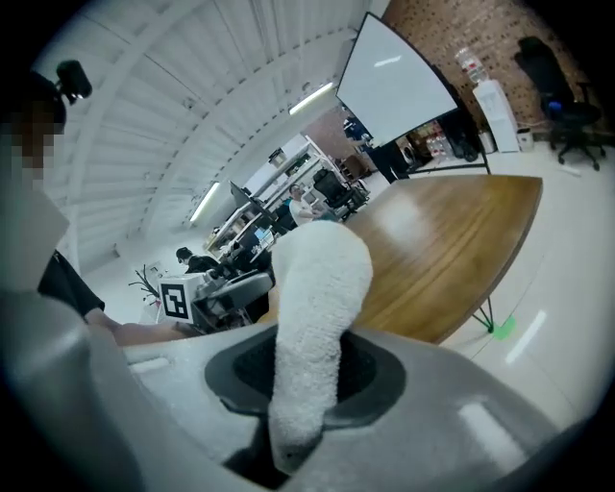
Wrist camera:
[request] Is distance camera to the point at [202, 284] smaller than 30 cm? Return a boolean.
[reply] true
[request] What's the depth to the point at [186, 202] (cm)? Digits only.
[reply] 277.0
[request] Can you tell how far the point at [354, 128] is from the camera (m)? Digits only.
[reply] 1.607
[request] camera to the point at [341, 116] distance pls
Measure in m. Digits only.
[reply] 3.696
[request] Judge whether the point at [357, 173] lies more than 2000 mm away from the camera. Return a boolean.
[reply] true
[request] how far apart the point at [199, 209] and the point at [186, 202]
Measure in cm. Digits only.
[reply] 49.3
